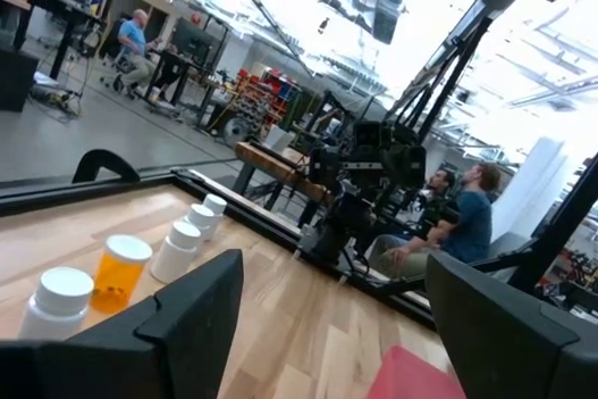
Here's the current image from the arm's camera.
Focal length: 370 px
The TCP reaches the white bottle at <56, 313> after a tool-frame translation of 19cm to the left, 10cm down and 12cm forward.
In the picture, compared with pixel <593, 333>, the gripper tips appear higher.
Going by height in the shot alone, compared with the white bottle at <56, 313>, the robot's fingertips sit higher.
